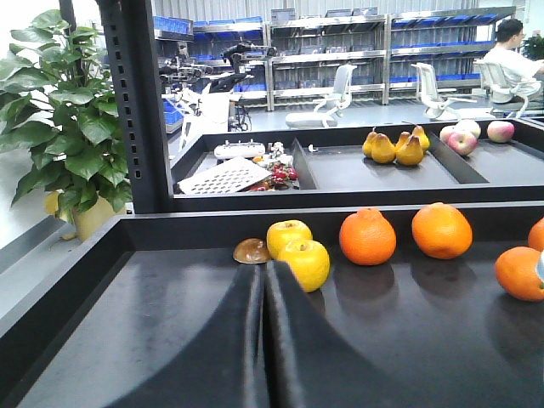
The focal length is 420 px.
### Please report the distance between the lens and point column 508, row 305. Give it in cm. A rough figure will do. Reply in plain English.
Roughly 60 cm.

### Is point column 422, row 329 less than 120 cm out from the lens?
Yes.

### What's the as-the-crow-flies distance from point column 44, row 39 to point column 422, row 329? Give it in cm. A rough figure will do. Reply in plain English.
It's about 225 cm.

